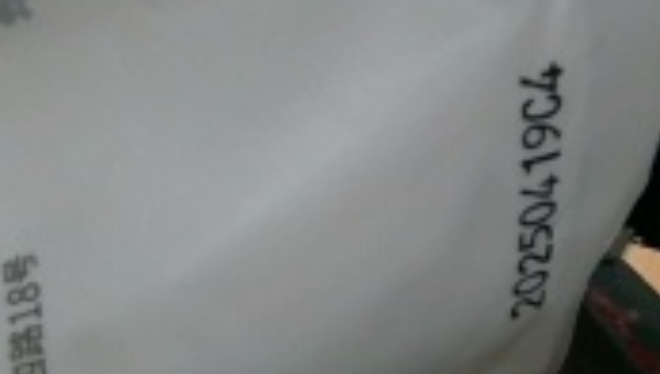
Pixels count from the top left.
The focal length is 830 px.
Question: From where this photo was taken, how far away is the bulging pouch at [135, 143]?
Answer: I'd say 6.3 cm.

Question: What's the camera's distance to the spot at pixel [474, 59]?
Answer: It's about 6.1 cm away.

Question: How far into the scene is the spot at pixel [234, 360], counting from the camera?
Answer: 5.9 cm from the camera.

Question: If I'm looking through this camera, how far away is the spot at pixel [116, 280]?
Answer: The spot at pixel [116, 280] sits about 5.9 cm away.

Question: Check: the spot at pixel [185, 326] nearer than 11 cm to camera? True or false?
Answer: true

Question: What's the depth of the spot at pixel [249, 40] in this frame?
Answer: About 6.3 cm.

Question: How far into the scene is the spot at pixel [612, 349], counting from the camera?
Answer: Approximately 7.7 cm.

